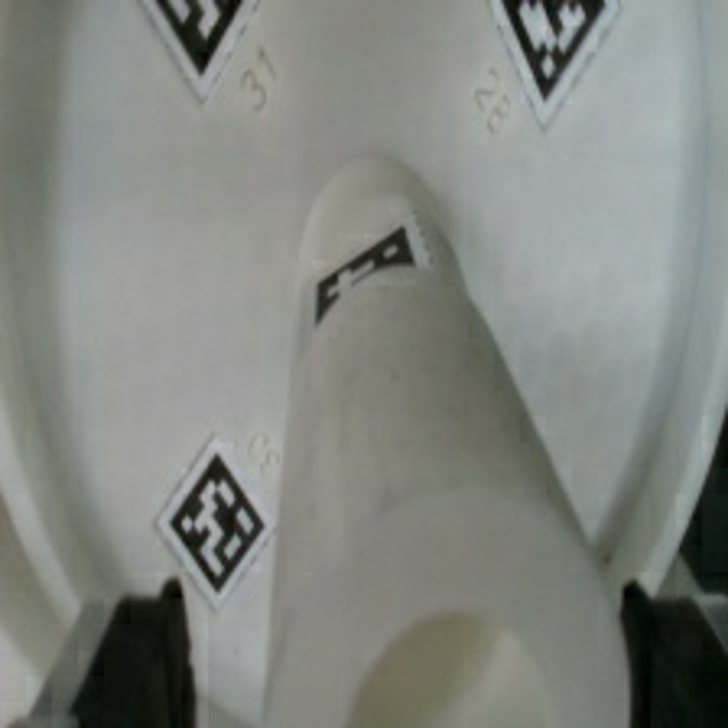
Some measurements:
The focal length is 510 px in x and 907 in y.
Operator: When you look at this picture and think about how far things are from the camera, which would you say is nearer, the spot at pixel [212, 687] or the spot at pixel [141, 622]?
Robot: the spot at pixel [141, 622]
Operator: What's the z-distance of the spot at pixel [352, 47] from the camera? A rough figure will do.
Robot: 129mm
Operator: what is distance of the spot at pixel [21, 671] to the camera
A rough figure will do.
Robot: 133mm
